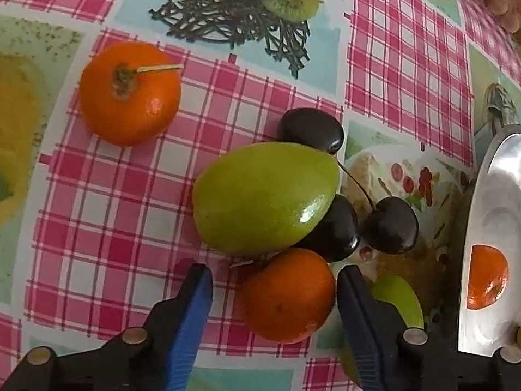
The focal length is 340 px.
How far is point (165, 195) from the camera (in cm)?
12.3
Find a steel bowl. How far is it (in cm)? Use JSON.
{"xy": [513, 209], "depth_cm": 23.3}
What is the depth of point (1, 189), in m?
0.095
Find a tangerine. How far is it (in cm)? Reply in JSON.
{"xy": [286, 300], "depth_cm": 10.4}
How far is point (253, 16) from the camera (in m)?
0.150
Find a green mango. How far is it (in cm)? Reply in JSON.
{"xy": [259, 199], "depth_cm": 10.4}
